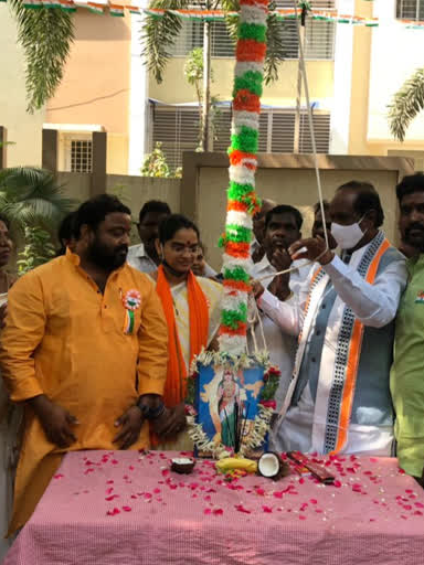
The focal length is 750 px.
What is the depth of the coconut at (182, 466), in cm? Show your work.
Edges: (170, 465), (195, 465)
Actual span ≈ 10.2 cm
Span in pixels = 195 - 170 = 25 px
Distance = focal length * actual span / span in pixels = 750 * 10.2 / 25 = 306.0 cm
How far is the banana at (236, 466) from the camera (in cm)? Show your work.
Edges: (215, 464), (257, 464)
Actual span ≈ 17.0 cm
Span in pixels = 257 - 215 = 42 px
Distance = focal length * actual span / span in pixels = 750 * 17.0 / 42 = 303.6 cm
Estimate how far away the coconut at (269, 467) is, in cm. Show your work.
Edges: (269, 452), (269, 478)
Actual span ≈ 10.6 cm
Span in pixels = 478 - 452 = 26 px
Distance = focal length * actual span / span in pixels = 750 * 10.6 / 26 = 305.8 cm
